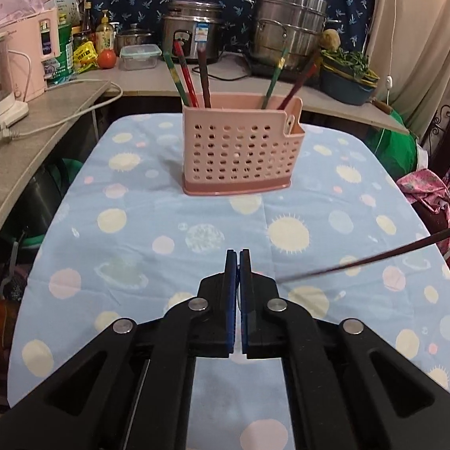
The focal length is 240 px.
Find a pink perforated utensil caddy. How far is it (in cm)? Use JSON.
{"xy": [238, 147], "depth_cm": 33.7}
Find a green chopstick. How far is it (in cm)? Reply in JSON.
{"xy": [172, 68], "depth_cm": 23.6}
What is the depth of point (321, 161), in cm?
50.0
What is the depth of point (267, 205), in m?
0.38
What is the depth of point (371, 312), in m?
0.26
